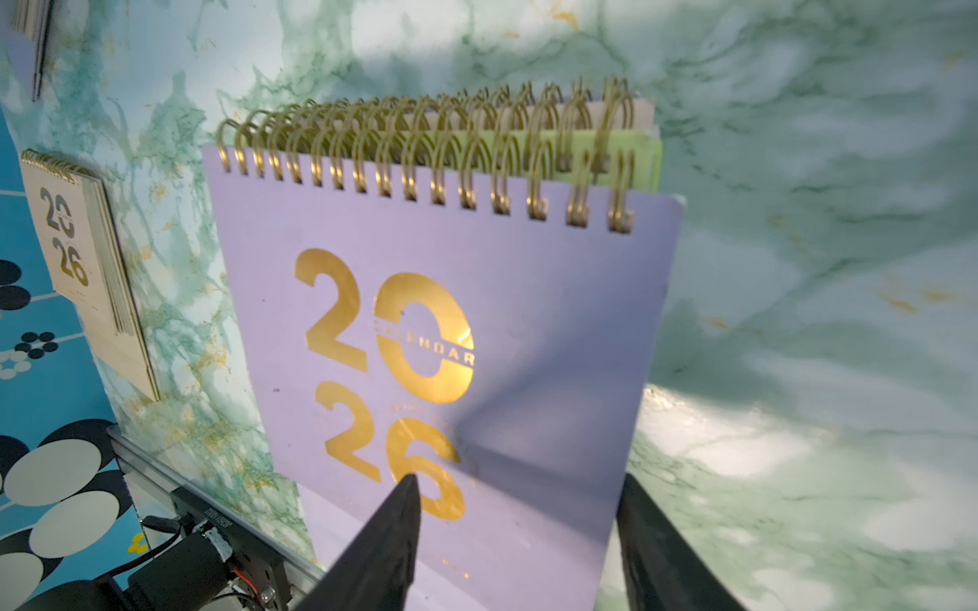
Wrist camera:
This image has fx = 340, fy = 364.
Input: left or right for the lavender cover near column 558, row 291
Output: Right.
